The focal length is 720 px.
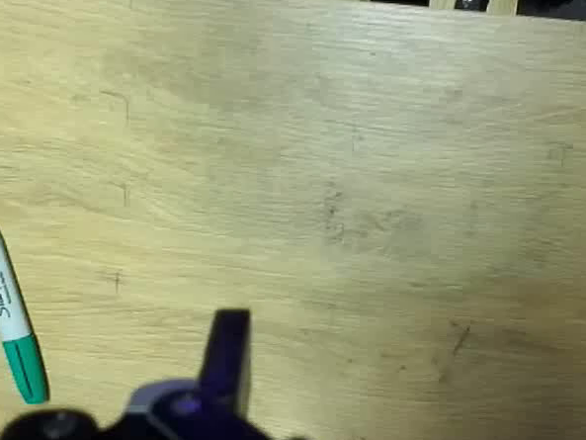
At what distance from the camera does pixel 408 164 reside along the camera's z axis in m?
0.46

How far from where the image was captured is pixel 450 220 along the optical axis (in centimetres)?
46.0

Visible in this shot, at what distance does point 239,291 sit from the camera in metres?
0.50

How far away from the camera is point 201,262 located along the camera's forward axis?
1.636 ft

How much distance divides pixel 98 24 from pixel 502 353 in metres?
0.34

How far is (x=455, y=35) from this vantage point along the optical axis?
439 millimetres

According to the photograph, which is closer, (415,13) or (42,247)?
(415,13)

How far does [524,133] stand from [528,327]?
0.405 ft

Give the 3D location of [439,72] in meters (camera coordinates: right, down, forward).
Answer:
(0.088, -0.088, 0.445)

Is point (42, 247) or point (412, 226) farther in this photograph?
point (42, 247)

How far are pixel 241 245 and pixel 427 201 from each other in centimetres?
12.7

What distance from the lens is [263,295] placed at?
494 mm

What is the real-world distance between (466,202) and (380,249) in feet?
0.20

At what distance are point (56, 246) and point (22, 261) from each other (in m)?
0.03

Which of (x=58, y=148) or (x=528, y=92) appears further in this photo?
(x=58, y=148)

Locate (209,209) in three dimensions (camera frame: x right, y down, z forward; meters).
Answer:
(-0.057, -0.007, 0.490)

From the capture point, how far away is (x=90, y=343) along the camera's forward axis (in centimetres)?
52.8

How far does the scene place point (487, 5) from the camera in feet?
1.76

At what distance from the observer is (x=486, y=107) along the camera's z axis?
1.453ft

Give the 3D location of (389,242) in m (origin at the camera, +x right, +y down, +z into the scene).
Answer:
(0.063, 0.015, 0.470)

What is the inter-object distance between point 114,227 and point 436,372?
0.24m
